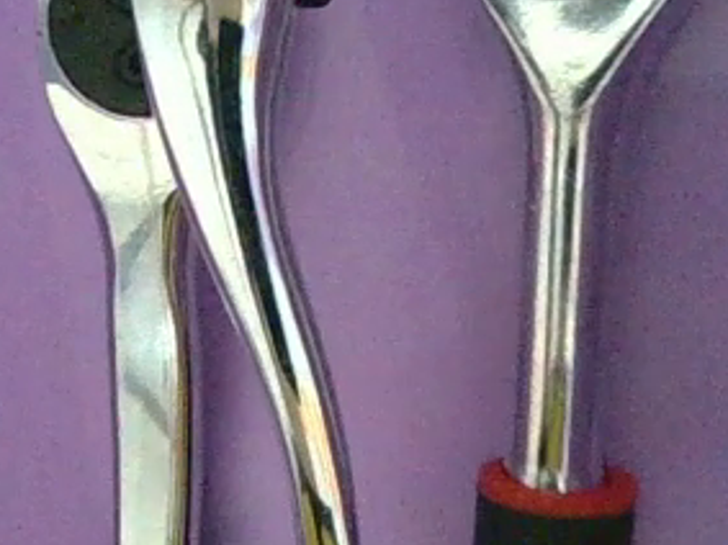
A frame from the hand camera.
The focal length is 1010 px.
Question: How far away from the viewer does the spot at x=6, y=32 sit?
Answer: 135 mm

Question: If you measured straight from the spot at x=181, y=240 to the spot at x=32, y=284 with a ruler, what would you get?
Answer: 31 mm

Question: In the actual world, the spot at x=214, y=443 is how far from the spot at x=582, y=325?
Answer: 49 mm

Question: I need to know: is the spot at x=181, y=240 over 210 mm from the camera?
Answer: no

